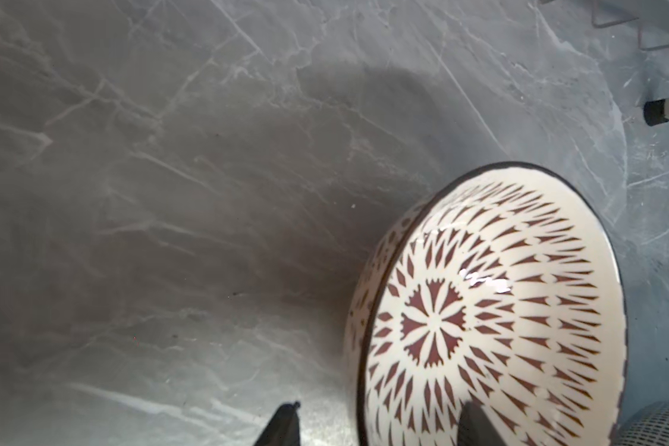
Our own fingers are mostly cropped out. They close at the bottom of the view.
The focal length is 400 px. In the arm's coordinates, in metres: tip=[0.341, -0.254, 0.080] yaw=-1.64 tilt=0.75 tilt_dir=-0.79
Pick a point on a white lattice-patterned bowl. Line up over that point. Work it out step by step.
White lattice-patterned bowl: pixel (491, 305)
Spot straight below the gripper: (371, 416)
Offset right in the image ≈ 0.079 m
Offset up in the image ≈ 0.013 m
Image right, in the arm's axes = (cos(yaw), sin(yaw)) = (cos(-1.64), sin(-1.64)) = (-0.069, -0.998)
Image up, in the arm's axes = (-sin(yaw), cos(yaw)) = (0.998, -0.069)
Move = offset right * image right + offset up * image up = 0.079 * (-0.069, -0.998) + 0.013 * (0.998, -0.069) = (0.008, -0.080) m
Target = tip + move = (0.341, -0.254) + (0.008, -0.080) = (0.349, -0.334) m
Distance to move = sqrt(0.008^2 + (-0.080)^2) = 0.080 m
Lined up to begin with (within 0.02 m)? 0.080 >= 0.02, so no
